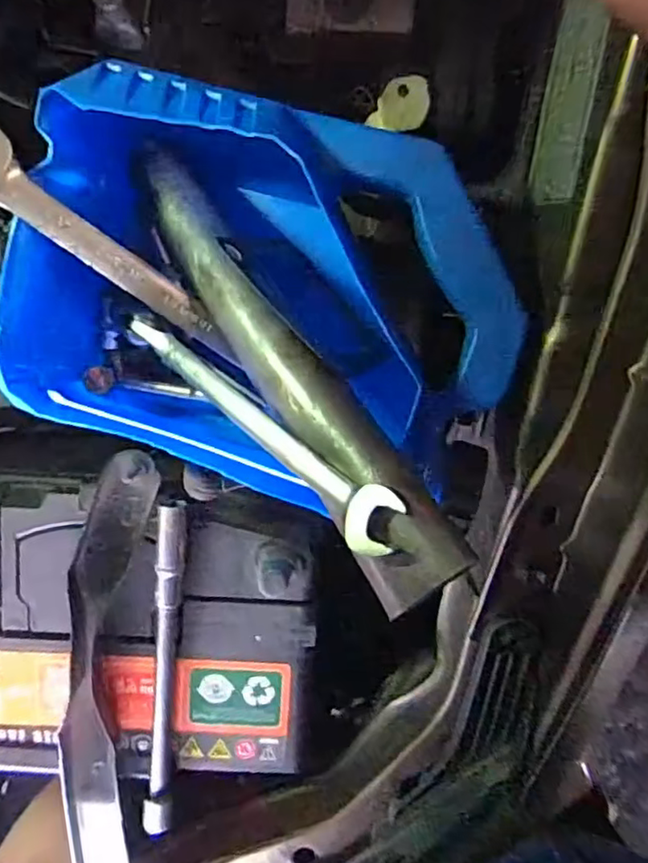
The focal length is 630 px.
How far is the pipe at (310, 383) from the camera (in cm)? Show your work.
Edge pixels: (162, 152), (426, 598)
Real size ≈ 21.6 cm
Size in pixels = √((426 - 162)² + (598 - 152)²) = 518 px
Distance = focal length · real size / size in pixels = 630 · 21.6 / 518 = 26.3 cm
